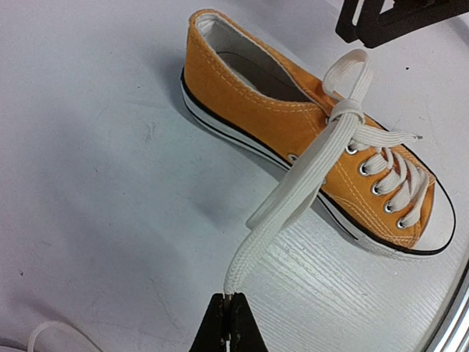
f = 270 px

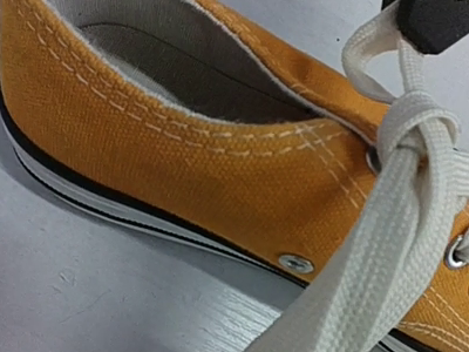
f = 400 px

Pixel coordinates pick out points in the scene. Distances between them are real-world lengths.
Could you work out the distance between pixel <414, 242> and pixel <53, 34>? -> 78 mm
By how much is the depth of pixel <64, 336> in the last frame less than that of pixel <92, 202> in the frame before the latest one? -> 66 mm
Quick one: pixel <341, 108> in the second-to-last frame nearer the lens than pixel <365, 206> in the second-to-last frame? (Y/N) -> Y
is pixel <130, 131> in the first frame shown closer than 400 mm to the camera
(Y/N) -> Y
